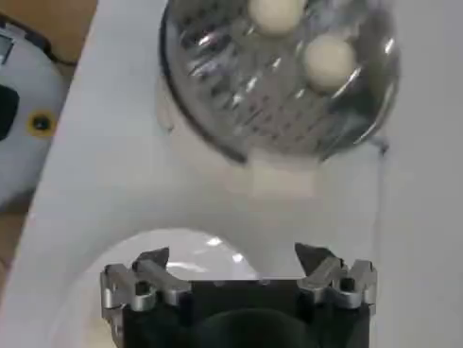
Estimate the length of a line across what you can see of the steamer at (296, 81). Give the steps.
Physical size ≈ 28.3 cm
Edge pixels: (166, 81), (399, 81)
Size in pixels = 399 − 166 = 233 px
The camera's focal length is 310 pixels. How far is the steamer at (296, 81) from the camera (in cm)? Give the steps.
Depth = focal length × physical size / size in pixels = 310 × 28.3 / 233 = 37.7 cm
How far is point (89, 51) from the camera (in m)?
0.500
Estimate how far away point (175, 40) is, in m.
0.373
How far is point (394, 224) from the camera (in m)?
0.584
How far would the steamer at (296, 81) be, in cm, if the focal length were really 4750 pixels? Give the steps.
Depth = focal length × physical size / size in pixels = 4750 × 28.3 / 233 = 576.9 cm
